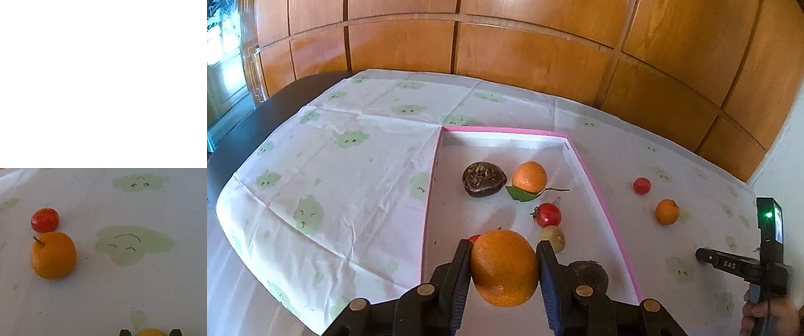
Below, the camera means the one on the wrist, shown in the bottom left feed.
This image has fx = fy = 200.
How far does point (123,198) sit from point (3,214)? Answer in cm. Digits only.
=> 18.8
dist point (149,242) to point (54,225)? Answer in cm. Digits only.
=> 10.1
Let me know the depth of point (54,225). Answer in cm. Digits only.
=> 20.6
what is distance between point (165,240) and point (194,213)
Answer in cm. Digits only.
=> 4.6
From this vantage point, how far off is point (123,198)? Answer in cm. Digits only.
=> 21.6
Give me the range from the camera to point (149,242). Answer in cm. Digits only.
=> 16.7
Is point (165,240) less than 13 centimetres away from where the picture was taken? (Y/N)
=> N
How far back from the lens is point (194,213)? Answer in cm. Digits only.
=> 17.6
